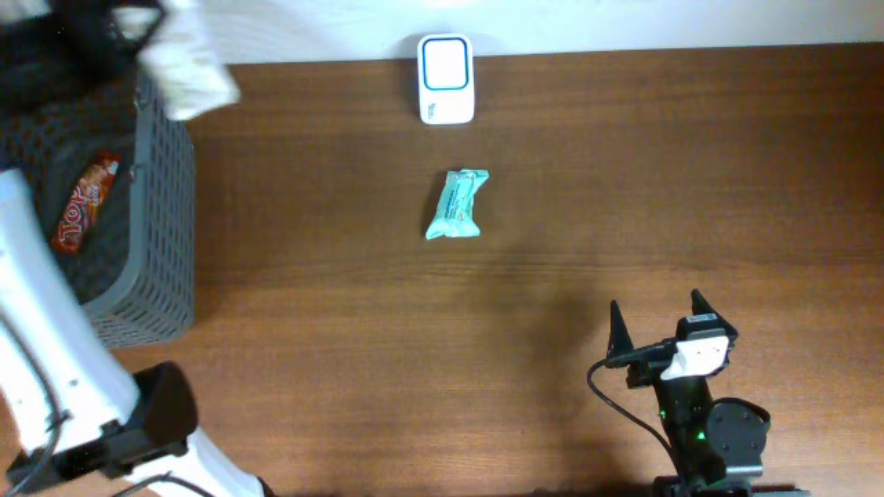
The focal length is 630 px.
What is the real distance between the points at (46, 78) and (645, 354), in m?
0.619
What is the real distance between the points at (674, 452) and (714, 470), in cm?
7.5
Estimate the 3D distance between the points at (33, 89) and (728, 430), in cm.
64.8
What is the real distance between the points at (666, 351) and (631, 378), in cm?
5.3
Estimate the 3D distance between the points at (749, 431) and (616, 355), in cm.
15.5
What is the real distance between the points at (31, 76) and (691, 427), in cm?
65.1
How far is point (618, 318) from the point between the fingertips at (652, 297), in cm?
6.1
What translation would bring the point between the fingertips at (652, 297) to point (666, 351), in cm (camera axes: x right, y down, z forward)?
-0.7, 5.5, -6.7
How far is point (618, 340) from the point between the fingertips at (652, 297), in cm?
9.0
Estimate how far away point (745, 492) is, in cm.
65.4
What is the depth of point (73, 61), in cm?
46.2
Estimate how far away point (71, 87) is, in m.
0.477
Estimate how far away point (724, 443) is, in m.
0.592
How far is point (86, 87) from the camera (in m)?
0.476
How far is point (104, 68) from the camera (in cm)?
45.7
